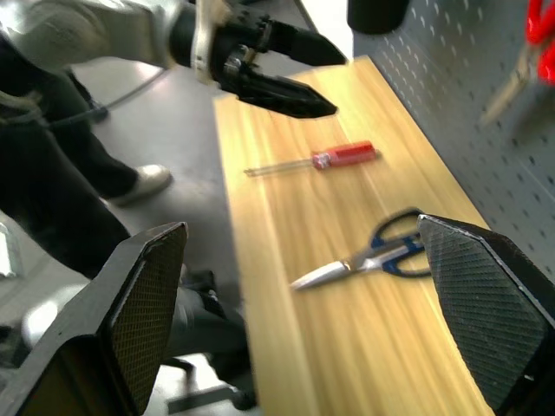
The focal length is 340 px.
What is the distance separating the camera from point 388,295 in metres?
0.355

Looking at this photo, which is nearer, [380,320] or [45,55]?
[45,55]

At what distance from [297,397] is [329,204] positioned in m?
0.224

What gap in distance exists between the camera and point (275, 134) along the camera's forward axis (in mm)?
538

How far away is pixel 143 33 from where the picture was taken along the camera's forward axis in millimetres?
276

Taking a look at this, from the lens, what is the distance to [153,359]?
7.5 cm

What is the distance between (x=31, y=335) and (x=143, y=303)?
382 mm

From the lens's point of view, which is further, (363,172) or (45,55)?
(363,172)

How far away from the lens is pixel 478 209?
0.393 m

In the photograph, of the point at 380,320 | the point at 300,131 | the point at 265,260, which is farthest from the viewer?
the point at 300,131

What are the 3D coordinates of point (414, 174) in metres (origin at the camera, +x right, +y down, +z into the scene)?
(0.184, -0.042, 0.439)

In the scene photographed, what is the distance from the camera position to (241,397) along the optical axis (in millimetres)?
912

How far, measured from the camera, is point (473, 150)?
0.374m

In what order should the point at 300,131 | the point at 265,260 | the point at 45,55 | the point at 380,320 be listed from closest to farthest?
the point at 45,55
the point at 380,320
the point at 265,260
the point at 300,131

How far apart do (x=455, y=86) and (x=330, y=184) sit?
0.182m

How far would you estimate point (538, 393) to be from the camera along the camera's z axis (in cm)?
6.3

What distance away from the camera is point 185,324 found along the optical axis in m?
0.458

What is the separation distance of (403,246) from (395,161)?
13.3 centimetres

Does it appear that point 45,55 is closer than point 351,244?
Yes

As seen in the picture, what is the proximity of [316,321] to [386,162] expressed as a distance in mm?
234

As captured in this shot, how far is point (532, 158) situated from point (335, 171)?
0.228 metres

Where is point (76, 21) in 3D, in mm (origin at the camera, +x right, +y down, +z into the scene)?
(-151, -144, 260)

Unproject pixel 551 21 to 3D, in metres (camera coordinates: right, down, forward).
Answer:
(0.173, -0.116, 0.210)
